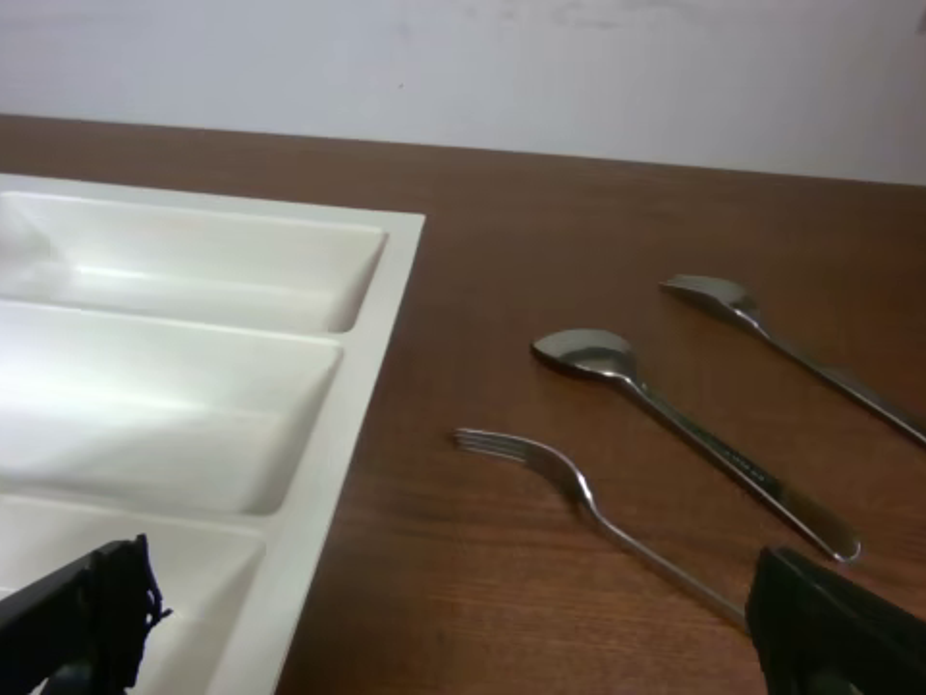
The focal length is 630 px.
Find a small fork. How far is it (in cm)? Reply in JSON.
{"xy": [521, 450], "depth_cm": 30.9}
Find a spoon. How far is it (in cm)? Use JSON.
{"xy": [587, 354], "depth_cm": 35.2}
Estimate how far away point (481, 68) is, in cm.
54.7
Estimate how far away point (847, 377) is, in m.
0.36
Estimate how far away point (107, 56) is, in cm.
56.4
